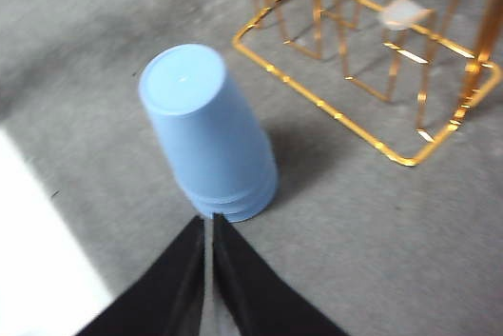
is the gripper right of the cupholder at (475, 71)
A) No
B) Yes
A
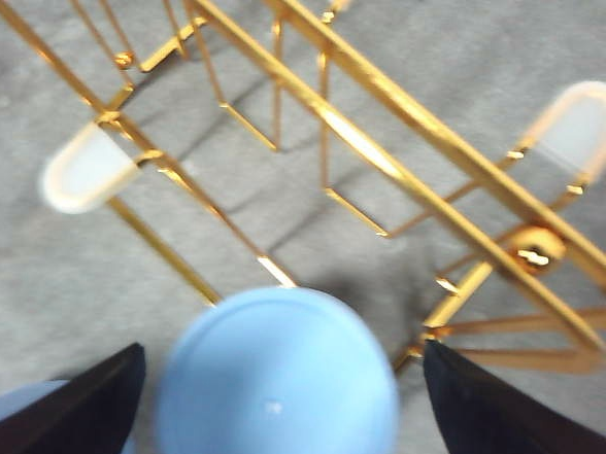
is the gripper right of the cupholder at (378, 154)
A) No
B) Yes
A
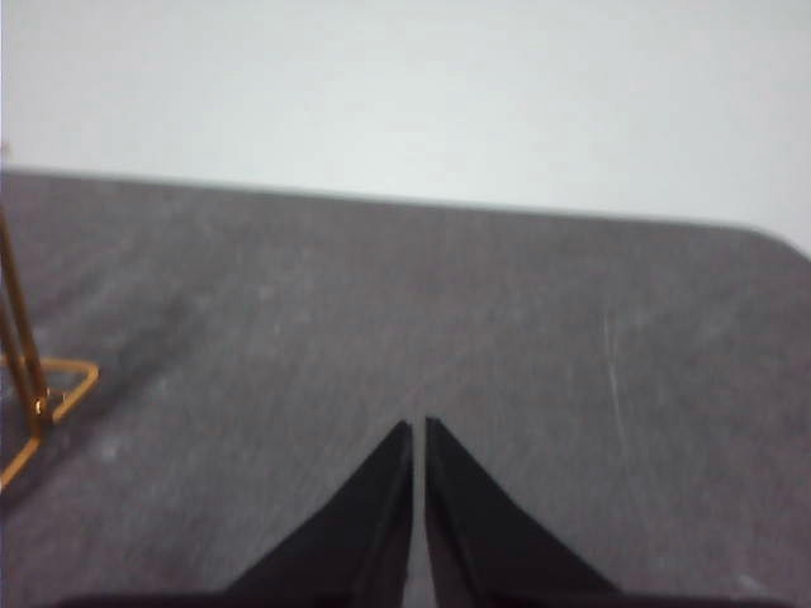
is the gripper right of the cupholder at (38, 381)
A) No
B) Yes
B
